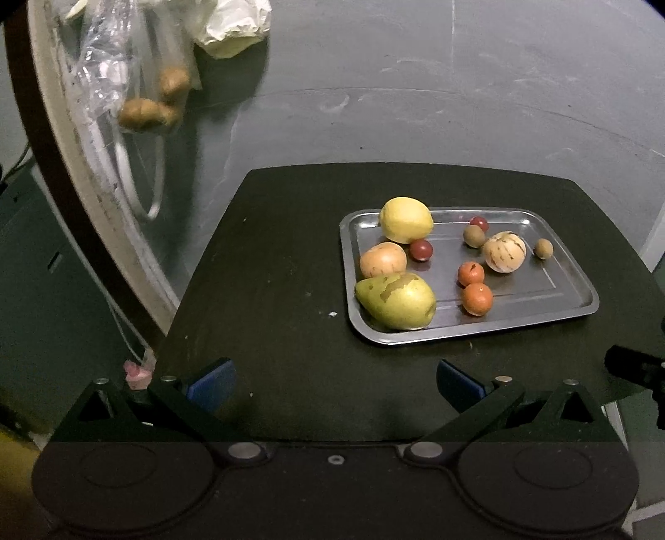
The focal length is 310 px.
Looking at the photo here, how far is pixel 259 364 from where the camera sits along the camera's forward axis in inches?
10.35

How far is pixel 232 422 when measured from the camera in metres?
0.224

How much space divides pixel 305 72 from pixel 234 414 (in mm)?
496

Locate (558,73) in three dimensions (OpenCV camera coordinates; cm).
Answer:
(40.7, -38.8, 36.3)

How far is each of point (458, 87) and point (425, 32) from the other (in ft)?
0.371

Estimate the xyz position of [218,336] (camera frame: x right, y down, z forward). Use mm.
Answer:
(-118, 53, 285)

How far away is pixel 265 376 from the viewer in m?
0.255

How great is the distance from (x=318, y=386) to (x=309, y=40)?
0.493m

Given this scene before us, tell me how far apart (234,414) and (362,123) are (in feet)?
1.584

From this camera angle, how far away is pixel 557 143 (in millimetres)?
466

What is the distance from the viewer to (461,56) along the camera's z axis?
382 mm

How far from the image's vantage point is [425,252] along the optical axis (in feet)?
1.097

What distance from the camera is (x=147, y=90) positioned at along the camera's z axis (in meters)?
0.304

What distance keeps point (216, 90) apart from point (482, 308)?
531 mm

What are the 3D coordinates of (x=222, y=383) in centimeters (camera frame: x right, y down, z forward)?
(-5.2, 4.5, 12.6)

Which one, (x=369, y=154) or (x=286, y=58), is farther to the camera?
(x=369, y=154)

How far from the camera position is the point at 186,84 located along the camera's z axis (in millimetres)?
342

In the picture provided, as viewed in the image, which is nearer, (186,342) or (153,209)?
(186,342)

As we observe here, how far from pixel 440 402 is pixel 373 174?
39.1 cm

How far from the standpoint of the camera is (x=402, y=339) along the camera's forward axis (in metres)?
0.260

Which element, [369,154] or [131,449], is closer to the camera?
[131,449]

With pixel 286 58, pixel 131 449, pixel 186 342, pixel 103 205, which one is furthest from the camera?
pixel 103 205

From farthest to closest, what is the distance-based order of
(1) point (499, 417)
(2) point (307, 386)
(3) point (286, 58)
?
1. (3) point (286, 58)
2. (2) point (307, 386)
3. (1) point (499, 417)
